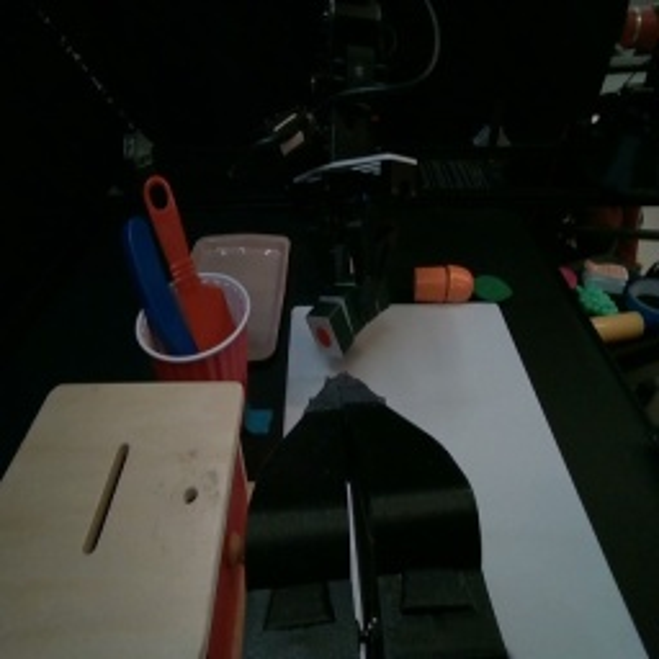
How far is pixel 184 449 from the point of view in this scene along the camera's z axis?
24.1 cm

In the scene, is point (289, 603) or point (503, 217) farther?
point (503, 217)

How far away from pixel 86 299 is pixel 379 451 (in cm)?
54.3

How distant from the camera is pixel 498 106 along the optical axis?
74.0cm

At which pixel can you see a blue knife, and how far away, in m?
(155,281), 0.316 m

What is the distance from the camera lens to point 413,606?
0.07 meters

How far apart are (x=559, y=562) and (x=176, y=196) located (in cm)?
66.9

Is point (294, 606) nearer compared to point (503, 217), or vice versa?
point (294, 606)

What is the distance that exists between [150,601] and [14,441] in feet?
0.97

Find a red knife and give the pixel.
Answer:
(176,240)

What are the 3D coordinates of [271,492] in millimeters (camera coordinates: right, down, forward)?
(-13, 26, 85)

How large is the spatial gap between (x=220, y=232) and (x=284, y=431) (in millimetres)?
330

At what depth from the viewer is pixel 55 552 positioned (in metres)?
0.20

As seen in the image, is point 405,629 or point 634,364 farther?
point 634,364

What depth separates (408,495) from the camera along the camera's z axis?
81mm

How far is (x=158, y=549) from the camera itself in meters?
0.20

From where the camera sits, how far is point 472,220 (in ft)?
2.06

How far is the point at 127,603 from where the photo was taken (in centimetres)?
18.8

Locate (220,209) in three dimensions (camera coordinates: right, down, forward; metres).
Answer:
(-0.188, -0.153, 0.670)
